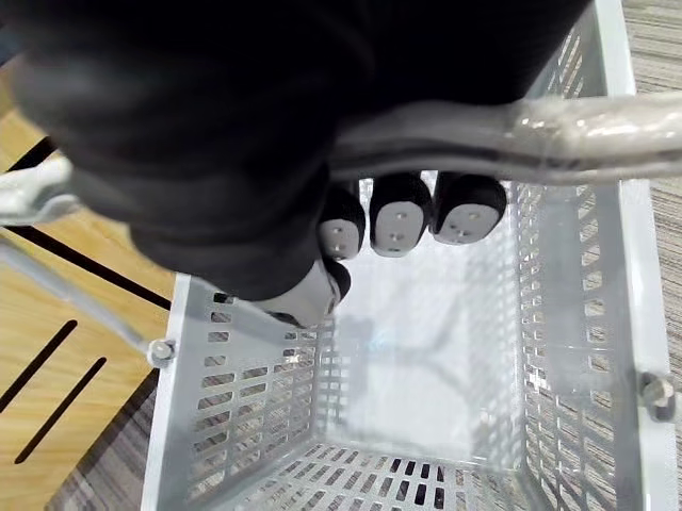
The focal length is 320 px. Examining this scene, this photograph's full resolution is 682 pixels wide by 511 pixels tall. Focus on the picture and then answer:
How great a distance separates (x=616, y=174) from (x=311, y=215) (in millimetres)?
62

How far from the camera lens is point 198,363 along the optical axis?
0.215 metres

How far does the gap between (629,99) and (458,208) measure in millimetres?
39

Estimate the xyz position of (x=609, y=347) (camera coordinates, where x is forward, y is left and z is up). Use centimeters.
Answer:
(12.8, -11.1, -3.2)

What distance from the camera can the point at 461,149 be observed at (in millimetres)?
67

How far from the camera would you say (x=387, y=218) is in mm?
93

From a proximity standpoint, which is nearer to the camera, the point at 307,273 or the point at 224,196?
the point at 224,196

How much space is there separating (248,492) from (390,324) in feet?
0.671

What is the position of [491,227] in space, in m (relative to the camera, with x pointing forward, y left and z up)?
(0.097, -0.048, 0.012)

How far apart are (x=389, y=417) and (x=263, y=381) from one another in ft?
0.479

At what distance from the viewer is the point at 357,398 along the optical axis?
354 millimetres

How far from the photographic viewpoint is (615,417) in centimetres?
12.5

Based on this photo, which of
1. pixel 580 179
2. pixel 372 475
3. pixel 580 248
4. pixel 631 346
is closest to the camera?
pixel 580 179

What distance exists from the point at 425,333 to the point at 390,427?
10.4 centimetres

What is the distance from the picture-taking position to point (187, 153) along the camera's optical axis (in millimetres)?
47

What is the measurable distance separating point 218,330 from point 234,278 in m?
0.174

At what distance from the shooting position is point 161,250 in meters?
0.063

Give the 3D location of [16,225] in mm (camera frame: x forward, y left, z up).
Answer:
(87, 86, 12)

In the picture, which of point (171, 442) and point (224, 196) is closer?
point (224, 196)

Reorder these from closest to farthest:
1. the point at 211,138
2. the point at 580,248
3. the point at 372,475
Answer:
the point at 211,138 → the point at 580,248 → the point at 372,475

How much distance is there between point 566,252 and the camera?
17.1 centimetres

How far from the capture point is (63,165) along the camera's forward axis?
7.0 cm

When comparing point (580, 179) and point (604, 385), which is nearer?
point (580, 179)
